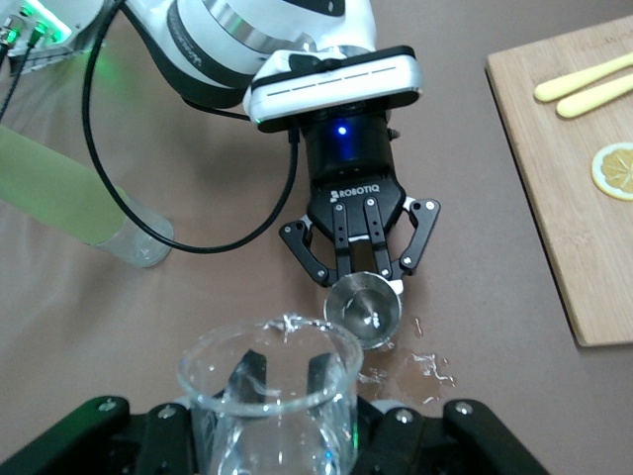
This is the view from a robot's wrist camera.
the tumbler at column 272, row 391 camera range - 14 centimetres
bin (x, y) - not found
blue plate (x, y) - no blue plate in view
